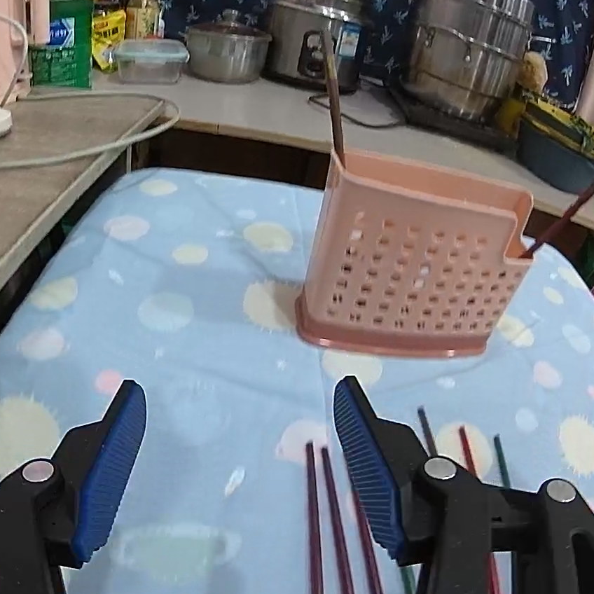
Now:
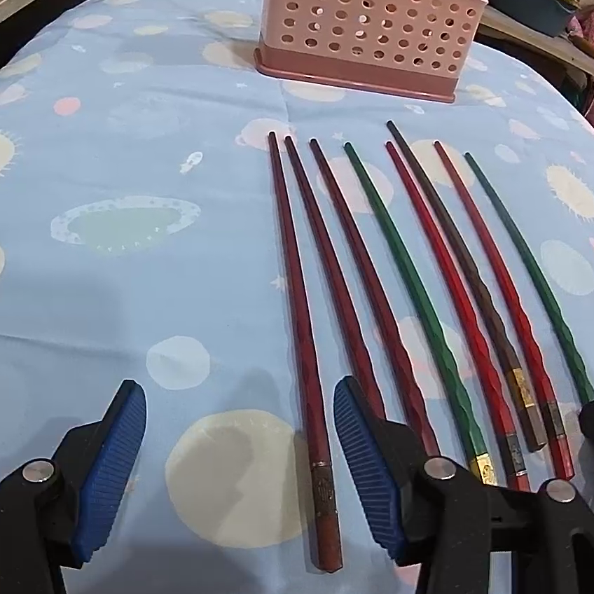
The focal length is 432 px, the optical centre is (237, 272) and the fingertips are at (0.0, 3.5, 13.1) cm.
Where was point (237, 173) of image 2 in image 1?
[276, 495]
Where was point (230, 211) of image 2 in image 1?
[267, 541]
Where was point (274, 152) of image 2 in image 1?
[311, 468]
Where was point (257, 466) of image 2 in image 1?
out of view
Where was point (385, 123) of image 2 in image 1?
[416, 410]
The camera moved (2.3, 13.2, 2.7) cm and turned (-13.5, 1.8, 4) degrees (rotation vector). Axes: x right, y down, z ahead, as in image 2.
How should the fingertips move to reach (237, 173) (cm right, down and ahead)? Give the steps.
Same point in image 1: (276, 495)
Lens distortion: too large to triangulate
Depth ≈ 24.0 cm
Right of the camera = (x - centre x) * depth / focal length = (237 - 237) * 24.0 / 432 = 0.0 cm
Down from the camera = (y - centre y) * depth / focal length = (173 - 272) * 24.0 / 432 = -5.5 cm
Offset = (right, down, depth) - fingertips = (0.0, -5.5, 24.0) - (0.0, 3.5, 13.1) = (0.0, -9.0, 10.9) cm
Between the fingers? no
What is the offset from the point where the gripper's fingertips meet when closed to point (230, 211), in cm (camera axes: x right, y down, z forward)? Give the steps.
Same point in image 1: (267, 541)
Lens distortion: too large to triangulate
Depth ≈ 21.9 cm
Right of the camera = (x - centre x) * depth / focal length = (230 - 237) * 21.9 / 432 = -0.4 cm
Down from the camera = (y - centre y) * depth / focal length = (211 - 272) * 21.9 / 432 = -3.1 cm
Offset = (right, down, depth) - fingertips = (-0.4, -3.1, 21.9) - (0.0, 3.5, 13.1) = (-0.4, -6.6, 8.8) cm
Between the fingers? no
